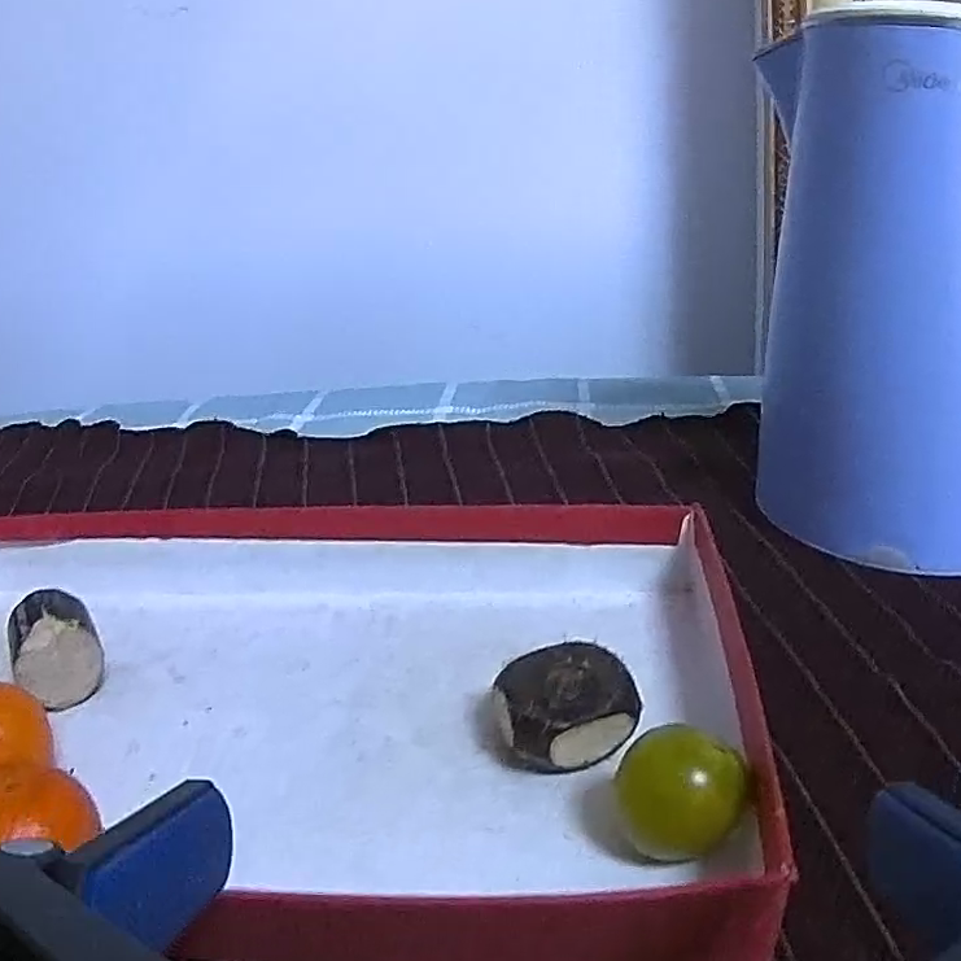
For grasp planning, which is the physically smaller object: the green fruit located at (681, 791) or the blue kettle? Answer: the green fruit
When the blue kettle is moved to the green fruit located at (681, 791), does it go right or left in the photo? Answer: left
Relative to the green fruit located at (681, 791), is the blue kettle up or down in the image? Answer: up
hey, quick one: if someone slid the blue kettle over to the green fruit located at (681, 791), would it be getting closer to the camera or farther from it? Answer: closer
